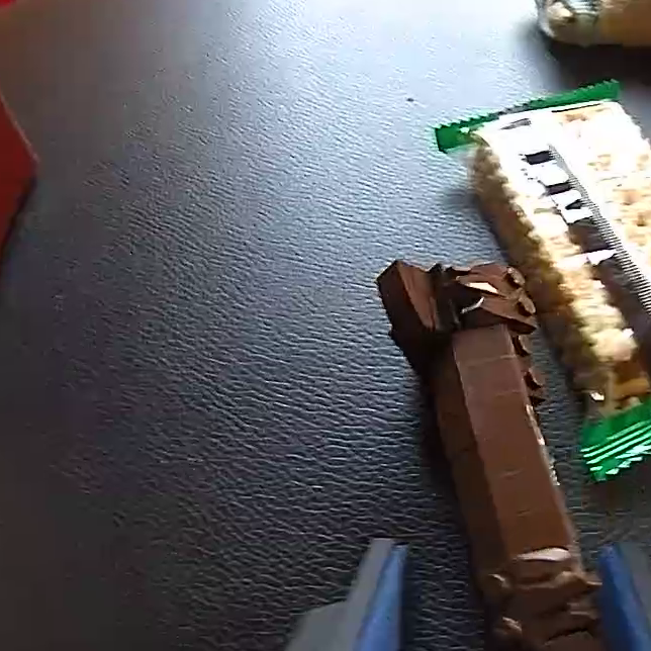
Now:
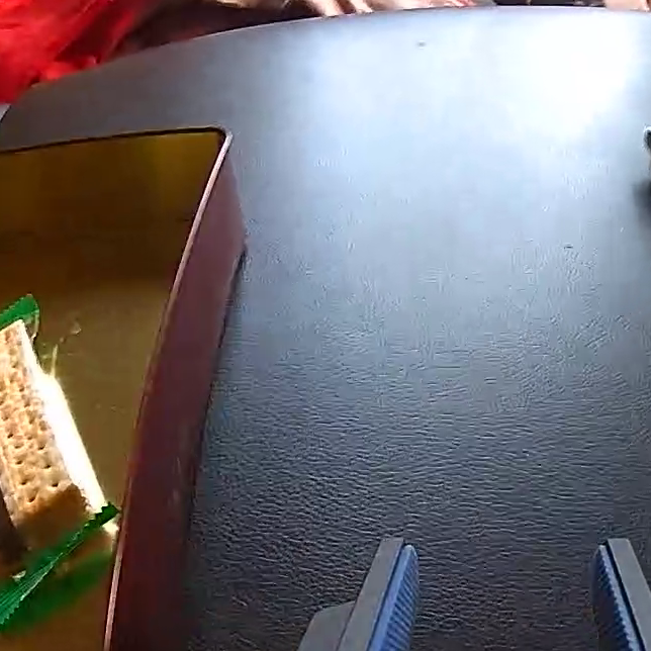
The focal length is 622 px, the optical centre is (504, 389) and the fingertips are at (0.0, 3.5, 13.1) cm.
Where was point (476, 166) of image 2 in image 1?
[330, 36]
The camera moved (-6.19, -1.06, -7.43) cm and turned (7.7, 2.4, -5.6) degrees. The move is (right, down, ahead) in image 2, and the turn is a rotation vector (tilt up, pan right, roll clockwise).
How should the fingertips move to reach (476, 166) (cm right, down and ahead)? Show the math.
Match in image 1: (330, 36)
Lens distortion: too large to triangulate
Depth ≈ 31.1 cm
Right of the camera ≈ -1.5 cm
Down from the camera ≈ -11.7 cm
From the fingertips = (right, down, depth) - fingertips = (-1.5, -11.7, 31.1) - (0.0, 3.5, 13.1) = (-1.5, -15.2, 18.0) cm
Would closing now pinch that exact spot? no
